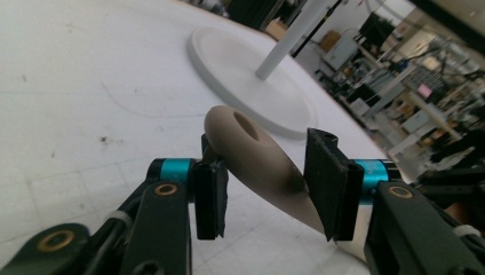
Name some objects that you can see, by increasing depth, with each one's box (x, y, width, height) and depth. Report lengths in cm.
- white round stand base: [189, 29, 128, 110], 30.0 cm
- cardboard box: [265, 19, 22, 22], 255.9 cm
- black monitor: [358, 13, 37, 35], 336.0 cm
- cardboard box: [319, 31, 22, 22], 462.5 cm

